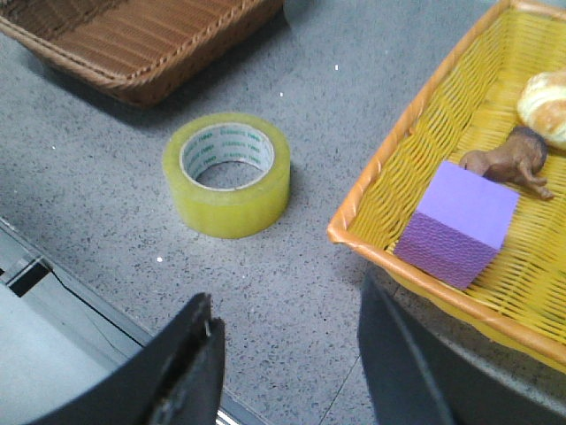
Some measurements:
If the gripper fingers can only open to 16 centimetres, is the yellow tape roll located at [215, 139] narrow enough to fit between them?
Yep.
Tell me whether the purple sponge block located at [455, 232] has to head closer to the camera or farther from the camera to reach the yellow basket located at [462, 111].
farther
Where the yellow tape roll located at [215, 139] currently is, that's where the bread roll located at [541, 106] should go; what's the move in the camera's left/right, up/down and forward/back directions? Use centimetres. Positive means right and up and forward.
(-30.9, -3.2, -0.9)
